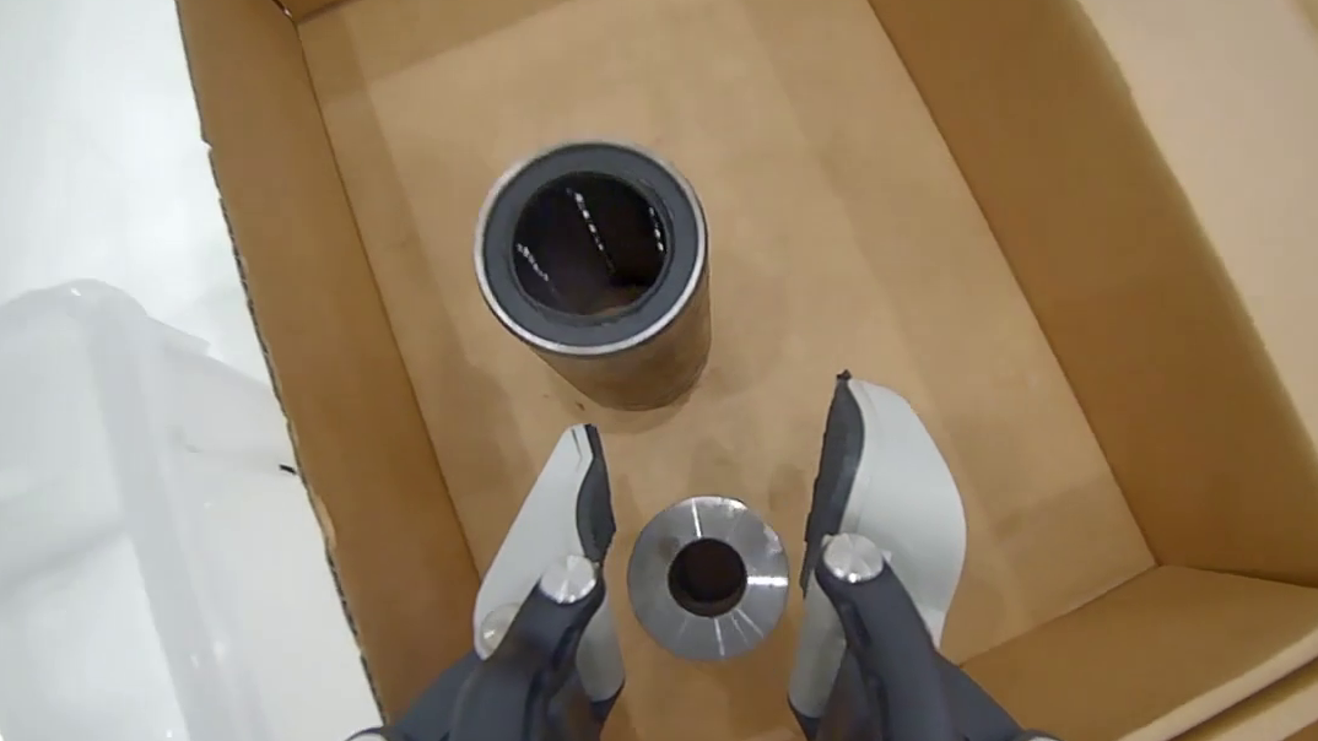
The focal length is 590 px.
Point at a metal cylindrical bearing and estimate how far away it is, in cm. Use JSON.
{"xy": [592, 243], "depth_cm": 14.5}
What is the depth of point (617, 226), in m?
0.141
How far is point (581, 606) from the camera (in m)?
0.085
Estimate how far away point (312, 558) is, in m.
0.188
